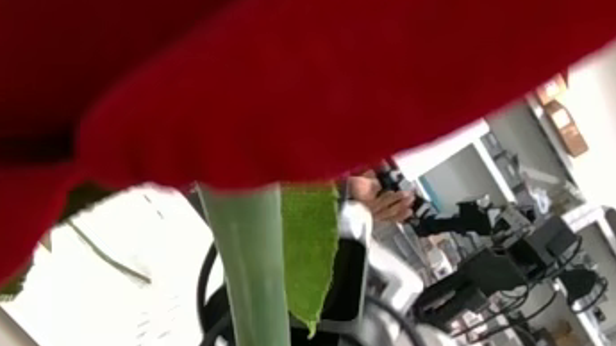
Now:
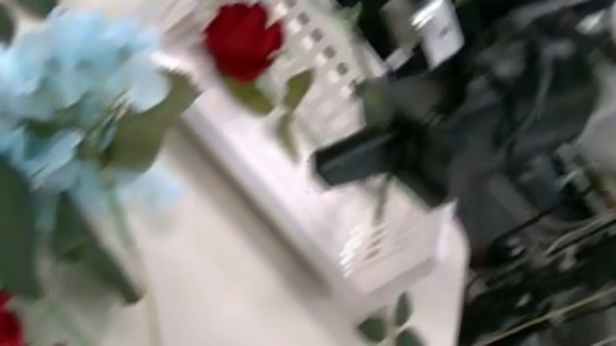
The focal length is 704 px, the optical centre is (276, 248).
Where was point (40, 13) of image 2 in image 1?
out of view
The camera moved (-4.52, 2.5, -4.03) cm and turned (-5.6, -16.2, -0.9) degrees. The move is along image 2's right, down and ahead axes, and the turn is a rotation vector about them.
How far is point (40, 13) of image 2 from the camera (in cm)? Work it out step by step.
Same point in image 1: out of view, so can't triangulate
Depth ≈ 59.4 cm
